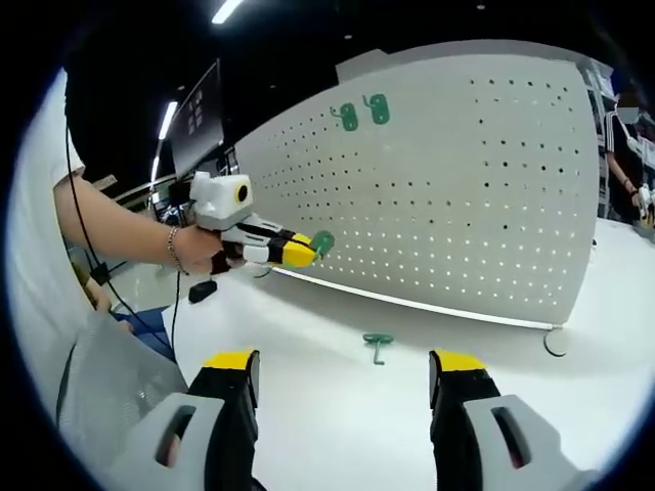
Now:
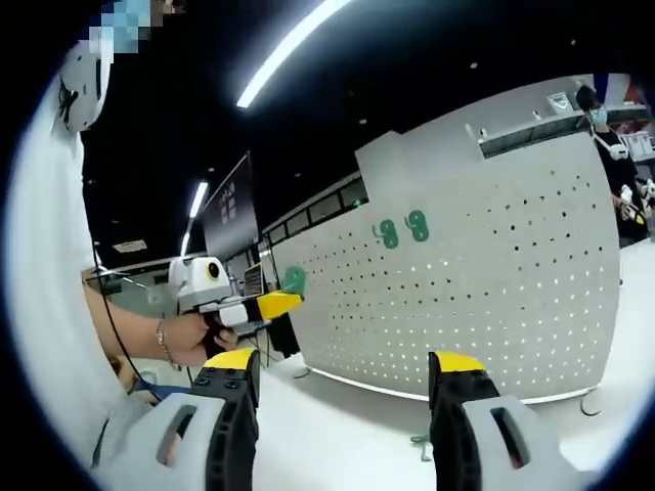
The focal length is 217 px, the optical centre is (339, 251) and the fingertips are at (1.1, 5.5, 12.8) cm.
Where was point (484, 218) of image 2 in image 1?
[452, 107]
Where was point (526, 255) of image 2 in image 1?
[494, 151]
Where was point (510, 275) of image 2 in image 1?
[475, 169]
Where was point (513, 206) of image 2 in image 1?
[484, 102]
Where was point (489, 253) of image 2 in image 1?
[454, 142]
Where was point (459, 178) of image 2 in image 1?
[427, 68]
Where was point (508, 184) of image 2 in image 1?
[481, 81]
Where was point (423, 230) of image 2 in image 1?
[383, 113]
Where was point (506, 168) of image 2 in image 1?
[480, 66]
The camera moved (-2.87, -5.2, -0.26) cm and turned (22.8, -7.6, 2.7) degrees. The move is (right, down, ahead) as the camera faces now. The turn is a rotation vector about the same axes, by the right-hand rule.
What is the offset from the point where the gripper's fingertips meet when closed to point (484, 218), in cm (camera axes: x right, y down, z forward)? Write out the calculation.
Match in image 1: (452, 107)
Lens distortion: too large to triangulate
Depth by eye ≈ 22.6 cm
Right of the camera ≈ 18.1 cm
Down from the camera ≈ -4.2 cm
Offset = (right, down, depth) − fingertips = (18.1, -4.2, 22.6) − (1.1, 5.5, 12.8) = (17.0, -9.7, 9.8) cm
If I closed now, would that point be between the fingertips? no
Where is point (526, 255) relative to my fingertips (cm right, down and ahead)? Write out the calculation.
Match in image 1: (494, 151)
Lens distortion: too large to triangulate
Depth by eye ≈ 19.2 cm
Right of the camera ≈ 22.8 cm
Down from the camera ≈ 0.5 cm
Offset = (right, down, depth) − fingertips = (22.8, 0.5, 19.2) − (1.1, 5.5, 12.8) = (21.7, -5.0, 6.4) cm
If I closed now, would that point be between the fingertips? no
